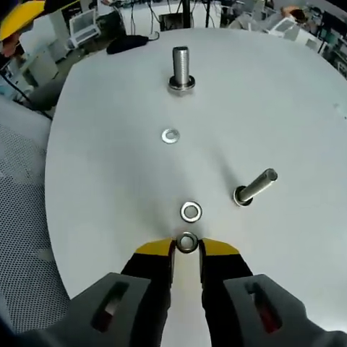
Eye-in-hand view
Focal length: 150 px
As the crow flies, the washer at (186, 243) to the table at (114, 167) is 10.6 cm.
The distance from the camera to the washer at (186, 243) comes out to 12.1 cm.
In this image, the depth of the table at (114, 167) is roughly 15.7 cm.
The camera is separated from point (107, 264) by 12.1 cm.
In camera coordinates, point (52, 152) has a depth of 17.8 cm.
